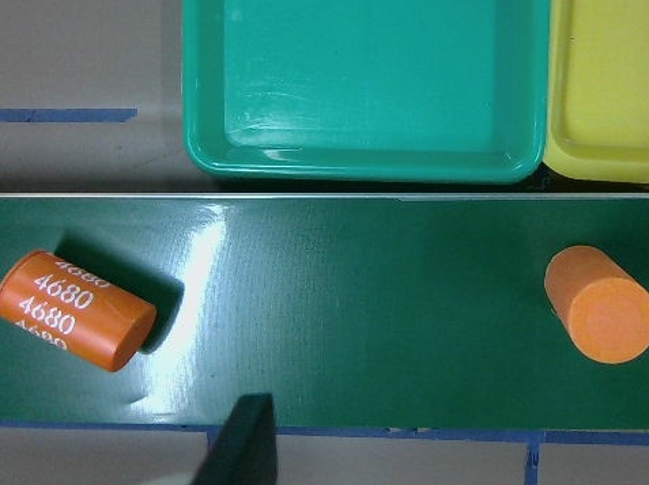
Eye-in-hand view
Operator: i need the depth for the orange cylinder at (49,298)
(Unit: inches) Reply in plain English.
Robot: Measured from the camera, the orange cylinder at (49,298) is 15.0 inches away.
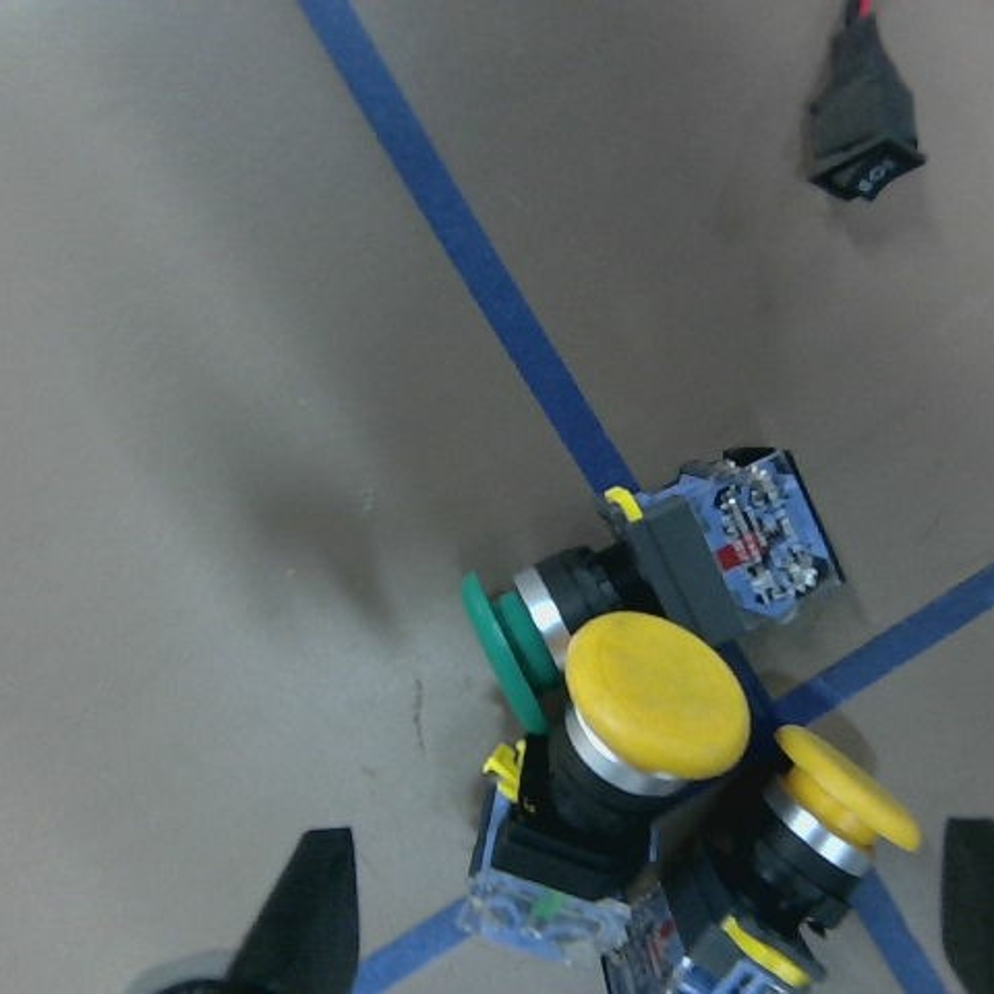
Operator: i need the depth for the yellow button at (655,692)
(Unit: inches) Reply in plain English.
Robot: Measured from the camera, the yellow button at (655,692) is 7.2 inches away.
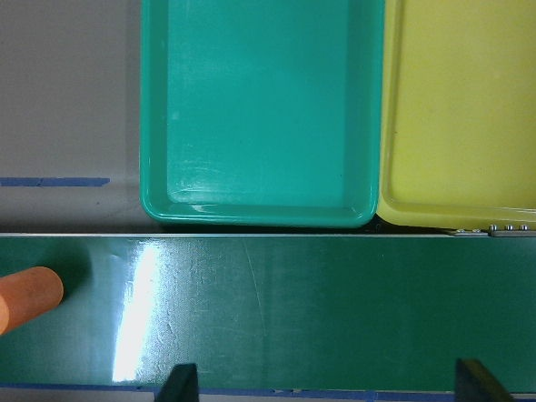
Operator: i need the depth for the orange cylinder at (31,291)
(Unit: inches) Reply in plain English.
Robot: Measured from the camera, the orange cylinder at (31,291) is 14.7 inches away.
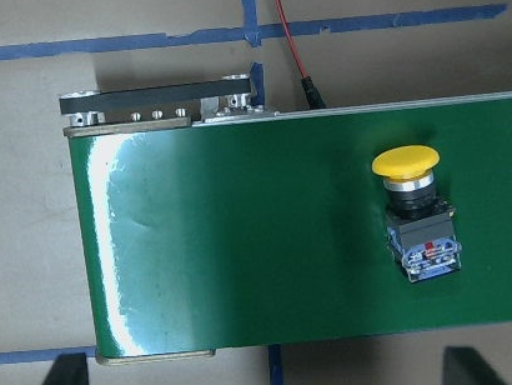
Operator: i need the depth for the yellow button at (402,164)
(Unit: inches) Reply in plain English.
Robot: Measured from the camera, the yellow button at (402,164) is 13.5 inches away.
